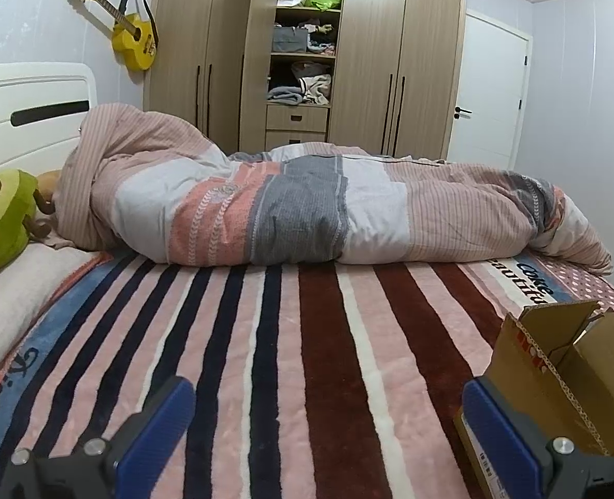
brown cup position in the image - Not in view.
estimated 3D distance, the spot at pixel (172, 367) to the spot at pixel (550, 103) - 313 centimetres.
